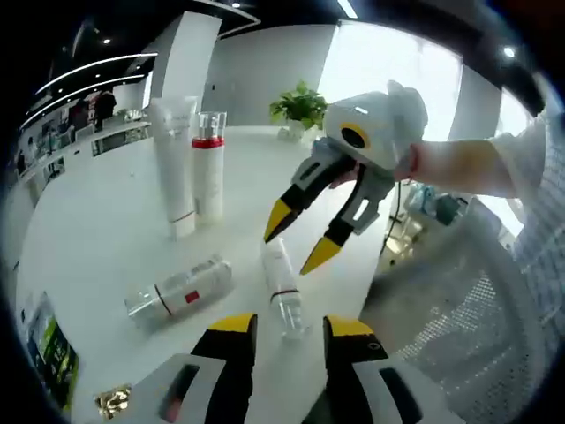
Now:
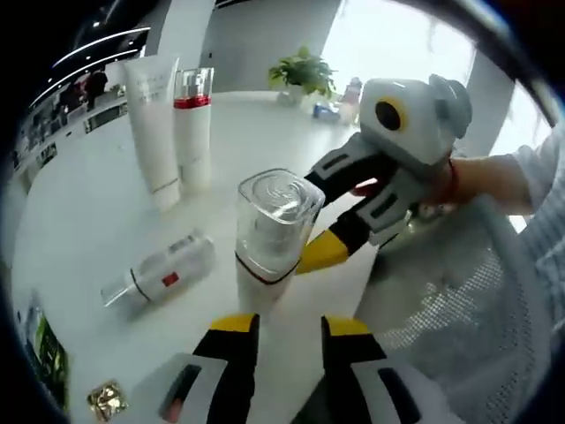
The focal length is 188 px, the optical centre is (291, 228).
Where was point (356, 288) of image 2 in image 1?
hidden
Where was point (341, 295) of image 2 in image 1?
hidden
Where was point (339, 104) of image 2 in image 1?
hidden
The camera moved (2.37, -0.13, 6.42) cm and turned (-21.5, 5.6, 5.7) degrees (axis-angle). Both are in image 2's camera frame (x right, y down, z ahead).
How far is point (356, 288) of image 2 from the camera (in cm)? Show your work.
Same point in image 1: hidden, so can't triangulate
Depth by eye ≈ 18.4 cm
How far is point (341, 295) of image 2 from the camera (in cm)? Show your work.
Same point in image 1: hidden, so can't triangulate
Depth by eye ≈ 17.6 cm
